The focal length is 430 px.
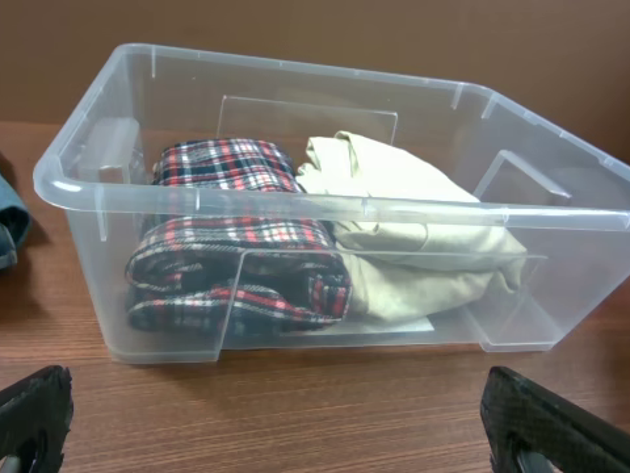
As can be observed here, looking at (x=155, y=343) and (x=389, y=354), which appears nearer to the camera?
(x=155, y=343)

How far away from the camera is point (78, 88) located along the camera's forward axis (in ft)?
1.674

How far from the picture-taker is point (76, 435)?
21.8 centimetres

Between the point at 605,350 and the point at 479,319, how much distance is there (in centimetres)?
13.7

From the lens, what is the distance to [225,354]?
283mm

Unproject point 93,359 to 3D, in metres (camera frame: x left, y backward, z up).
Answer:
(0.140, -0.258, -0.078)

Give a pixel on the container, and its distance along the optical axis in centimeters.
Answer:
[370, 208], 20.8 centimeters

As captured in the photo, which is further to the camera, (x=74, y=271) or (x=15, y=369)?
(x=74, y=271)

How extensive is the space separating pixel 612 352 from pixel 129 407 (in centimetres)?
37.3

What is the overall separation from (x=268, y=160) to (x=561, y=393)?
0.290m

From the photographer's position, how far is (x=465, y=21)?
58.3 cm

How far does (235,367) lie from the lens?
276 mm

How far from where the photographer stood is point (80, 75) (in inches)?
19.76

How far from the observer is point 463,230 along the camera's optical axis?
24.2 cm

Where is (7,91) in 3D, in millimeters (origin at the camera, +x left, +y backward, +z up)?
(378, -490, 178)

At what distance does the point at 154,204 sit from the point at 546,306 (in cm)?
27.5

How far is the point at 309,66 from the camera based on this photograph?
423mm

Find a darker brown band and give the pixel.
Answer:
[280,26]

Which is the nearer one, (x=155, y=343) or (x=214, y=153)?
(x=155, y=343)
